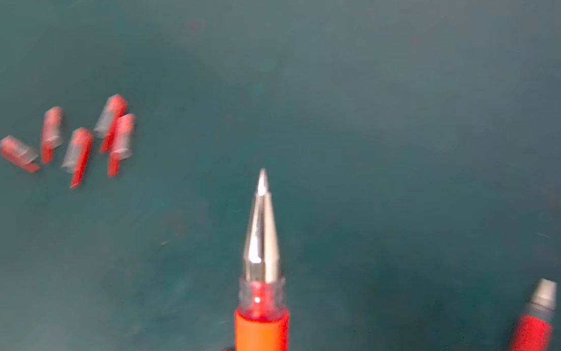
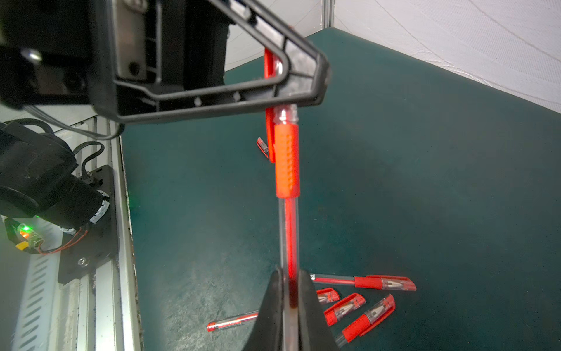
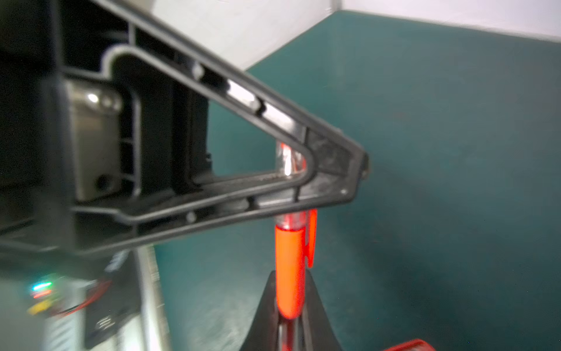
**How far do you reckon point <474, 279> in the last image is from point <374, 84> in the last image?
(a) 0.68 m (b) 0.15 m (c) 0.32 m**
c

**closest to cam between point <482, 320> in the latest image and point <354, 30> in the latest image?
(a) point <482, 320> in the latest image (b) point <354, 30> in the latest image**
a

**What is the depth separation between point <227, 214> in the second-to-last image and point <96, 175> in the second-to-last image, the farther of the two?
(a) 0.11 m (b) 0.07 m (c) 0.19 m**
b

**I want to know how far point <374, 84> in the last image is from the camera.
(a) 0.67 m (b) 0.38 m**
b

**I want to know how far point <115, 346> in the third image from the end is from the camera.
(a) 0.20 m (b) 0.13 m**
a

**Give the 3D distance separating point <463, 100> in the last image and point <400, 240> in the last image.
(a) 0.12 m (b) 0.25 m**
b

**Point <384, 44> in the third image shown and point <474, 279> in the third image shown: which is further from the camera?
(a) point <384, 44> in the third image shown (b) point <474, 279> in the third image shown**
a

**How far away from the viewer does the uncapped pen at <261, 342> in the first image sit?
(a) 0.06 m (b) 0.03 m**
a

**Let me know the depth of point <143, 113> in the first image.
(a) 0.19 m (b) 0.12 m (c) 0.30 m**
c

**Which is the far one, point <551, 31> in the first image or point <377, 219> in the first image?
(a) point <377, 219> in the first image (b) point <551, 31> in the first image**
b

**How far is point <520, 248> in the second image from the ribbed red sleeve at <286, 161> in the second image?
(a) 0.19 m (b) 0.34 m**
b

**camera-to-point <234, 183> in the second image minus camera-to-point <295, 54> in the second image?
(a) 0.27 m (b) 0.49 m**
a

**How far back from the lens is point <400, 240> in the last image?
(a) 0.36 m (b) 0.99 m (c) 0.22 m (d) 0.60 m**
c

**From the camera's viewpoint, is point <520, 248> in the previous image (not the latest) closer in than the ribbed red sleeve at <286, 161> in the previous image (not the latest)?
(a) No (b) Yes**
a

